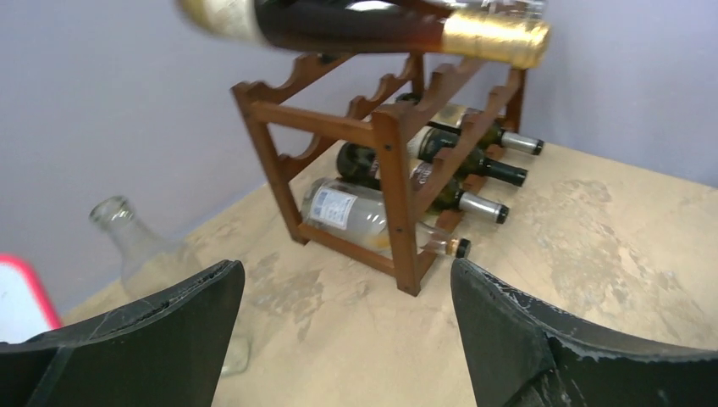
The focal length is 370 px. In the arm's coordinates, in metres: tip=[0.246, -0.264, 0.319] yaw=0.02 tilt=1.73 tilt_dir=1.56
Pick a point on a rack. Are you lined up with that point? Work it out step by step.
Rack: at (393, 136)
Going straight down, the gripper lands: below the picture
Error right in the picture ≈ 0.026 m
Error up in the picture ≈ 0.200 m
Picture right, in the arm's axes = (cos(yaw), sin(yaw)) = (cos(0.02), sin(0.02)) = (1.000, 0.020)
Picture up, in the arm's axes = (-sin(yaw), cos(yaw)) = (-0.020, 1.000)
Move = error right × picture right + error up × picture up = 0.026 × (1.000, 0.020) + 0.200 × (-0.020, 1.000) = (0.022, 0.201) m
Goal = tip + move = (0.246, -0.264) + (0.022, 0.201) = (0.268, -0.063) m
Distance to move = √(0.022² + 0.201²) = 0.202 m
Lined up (within 0.02 m)? 0.202 ≥ 0.02, so no
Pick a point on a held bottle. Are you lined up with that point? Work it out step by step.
Held bottle: at (356, 22)
Going straight down, the gripper lands: below the picture
Error right in the picture ≈ 0.011 m
Error up in the picture ≈ 0.189 m
Picture right, in the arm's axes = (cos(yaw), sin(yaw)) = (cos(0.02), sin(0.02)) = (1.000, 0.020)
Picture up, in the arm's axes = (-sin(yaw), cos(yaw)) = (-0.020, 1.000)
Move = error right × picture right + error up × picture up = 0.011 × (1.000, 0.020) + 0.189 × (-0.020, 1.000) = (0.007, 0.189) m
Goal = tip + move = (0.246, -0.264) + (0.007, 0.189) = (0.253, -0.075) m
Distance to move = √(0.007² + 0.189²) = 0.189 m
Lined up (within 0.02 m)? 0.189 ≥ 0.02, so no
